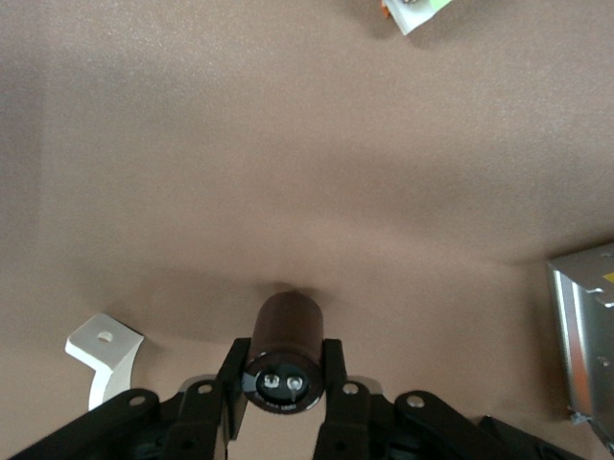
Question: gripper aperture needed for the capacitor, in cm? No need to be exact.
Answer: 3

